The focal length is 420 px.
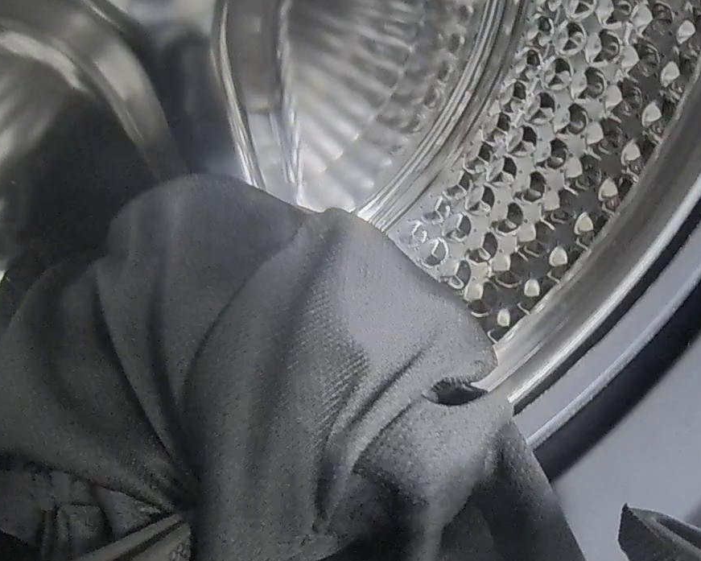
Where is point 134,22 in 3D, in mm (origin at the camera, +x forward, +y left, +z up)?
(193, 117, 136)

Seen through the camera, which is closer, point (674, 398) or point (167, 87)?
point (674, 398)

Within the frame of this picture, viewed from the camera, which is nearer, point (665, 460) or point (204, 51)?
point (665, 460)

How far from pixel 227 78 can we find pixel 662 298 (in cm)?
23.4

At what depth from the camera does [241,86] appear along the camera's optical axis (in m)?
0.226

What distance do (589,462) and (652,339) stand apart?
4.5 cm

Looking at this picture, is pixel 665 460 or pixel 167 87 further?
pixel 167 87

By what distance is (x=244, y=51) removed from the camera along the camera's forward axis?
8.54 inches

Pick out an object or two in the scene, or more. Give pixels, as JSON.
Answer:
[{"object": "dark grey garment", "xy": [284, 415]}]

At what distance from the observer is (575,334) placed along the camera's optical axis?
0.423 ft

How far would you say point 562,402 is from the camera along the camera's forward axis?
12.1 centimetres

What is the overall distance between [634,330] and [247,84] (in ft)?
0.744

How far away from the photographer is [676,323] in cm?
10.7

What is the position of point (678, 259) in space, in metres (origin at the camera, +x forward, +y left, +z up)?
(0.111, -0.106, 0.008)

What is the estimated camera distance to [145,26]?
0.644ft

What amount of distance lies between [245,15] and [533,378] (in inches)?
8.95

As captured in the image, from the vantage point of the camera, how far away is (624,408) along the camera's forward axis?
0.109 m

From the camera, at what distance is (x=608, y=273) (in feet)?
0.438
